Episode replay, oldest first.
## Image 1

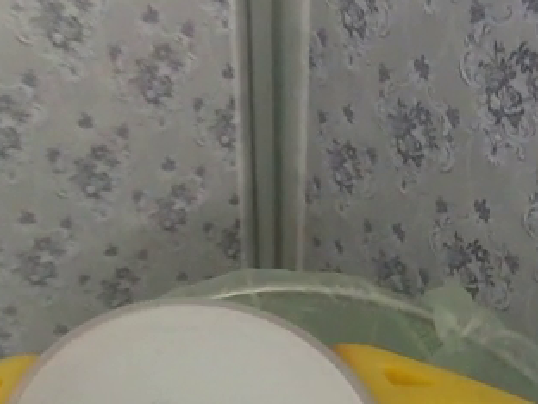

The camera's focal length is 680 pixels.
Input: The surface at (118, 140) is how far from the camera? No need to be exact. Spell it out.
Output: Forty-nine centimetres
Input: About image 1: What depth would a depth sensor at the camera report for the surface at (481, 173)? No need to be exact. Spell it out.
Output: Thirty-nine centimetres
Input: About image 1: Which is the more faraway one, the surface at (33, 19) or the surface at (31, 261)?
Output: The surface at (31, 261)
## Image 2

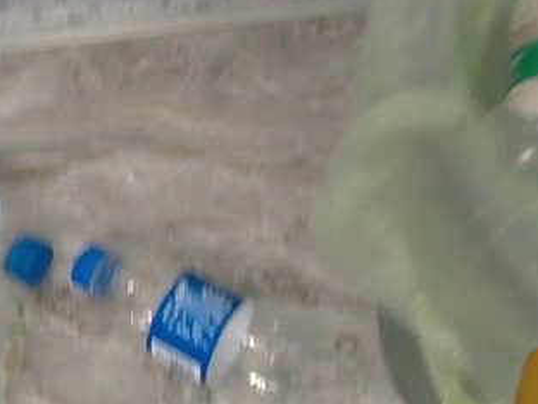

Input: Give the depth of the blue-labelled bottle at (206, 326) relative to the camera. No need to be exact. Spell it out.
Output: Thirty-nine centimetres
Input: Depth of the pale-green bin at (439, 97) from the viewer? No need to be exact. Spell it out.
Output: Eighteen centimetres
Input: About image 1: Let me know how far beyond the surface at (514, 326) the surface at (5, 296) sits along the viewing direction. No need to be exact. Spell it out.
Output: Ten centimetres
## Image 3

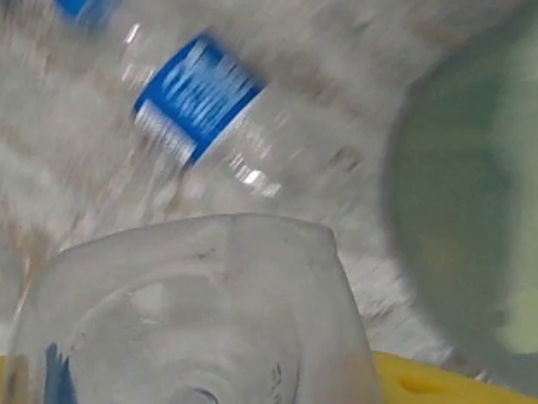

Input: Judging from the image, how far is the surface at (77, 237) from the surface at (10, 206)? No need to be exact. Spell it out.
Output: Four centimetres
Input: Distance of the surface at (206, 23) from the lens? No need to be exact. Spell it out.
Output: Thirty-seven centimetres
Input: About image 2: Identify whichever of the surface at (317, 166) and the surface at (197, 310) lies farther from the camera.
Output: The surface at (317, 166)
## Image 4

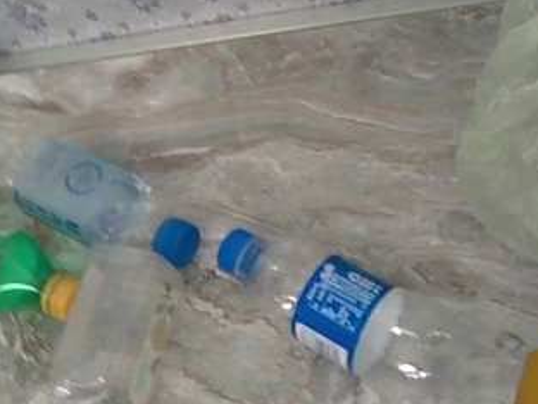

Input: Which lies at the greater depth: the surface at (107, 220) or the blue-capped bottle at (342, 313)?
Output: The surface at (107, 220)
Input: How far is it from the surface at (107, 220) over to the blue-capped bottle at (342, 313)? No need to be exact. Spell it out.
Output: Seventeen centimetres
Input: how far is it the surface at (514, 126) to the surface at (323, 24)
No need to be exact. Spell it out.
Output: Forty-one centimetres
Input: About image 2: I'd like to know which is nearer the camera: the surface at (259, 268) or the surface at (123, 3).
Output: The surface at (259, 268)
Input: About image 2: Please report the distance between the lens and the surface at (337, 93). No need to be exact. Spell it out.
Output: Fifty-two centimetres
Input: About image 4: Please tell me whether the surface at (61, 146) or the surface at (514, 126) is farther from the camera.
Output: The surface at (61, 146)
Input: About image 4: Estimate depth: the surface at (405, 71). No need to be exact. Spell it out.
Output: Fifty-three centimetres
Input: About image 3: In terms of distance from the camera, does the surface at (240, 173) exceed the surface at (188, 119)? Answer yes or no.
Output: Yes
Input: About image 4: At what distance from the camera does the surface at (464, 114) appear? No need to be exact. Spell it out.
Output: Fifty centimetres
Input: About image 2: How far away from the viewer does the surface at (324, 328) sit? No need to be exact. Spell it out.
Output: Forty-five centimetres
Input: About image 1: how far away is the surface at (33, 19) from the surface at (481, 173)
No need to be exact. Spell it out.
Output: Twenty-eight centimetres
